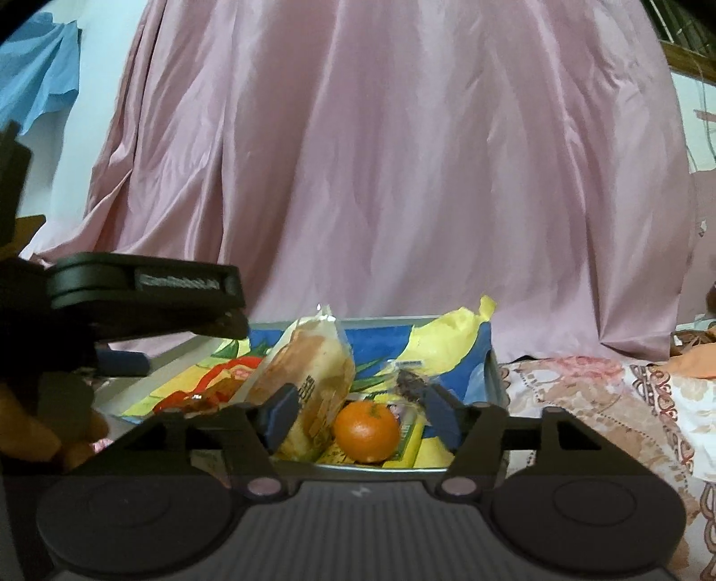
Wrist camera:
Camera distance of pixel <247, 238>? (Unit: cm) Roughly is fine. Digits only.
48
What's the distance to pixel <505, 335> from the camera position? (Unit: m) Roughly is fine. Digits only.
0.46
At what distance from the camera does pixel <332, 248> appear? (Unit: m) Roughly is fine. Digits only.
0.51
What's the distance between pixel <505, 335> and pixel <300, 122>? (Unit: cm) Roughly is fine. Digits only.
48
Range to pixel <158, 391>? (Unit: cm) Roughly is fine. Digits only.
31
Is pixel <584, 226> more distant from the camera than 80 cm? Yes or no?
No.
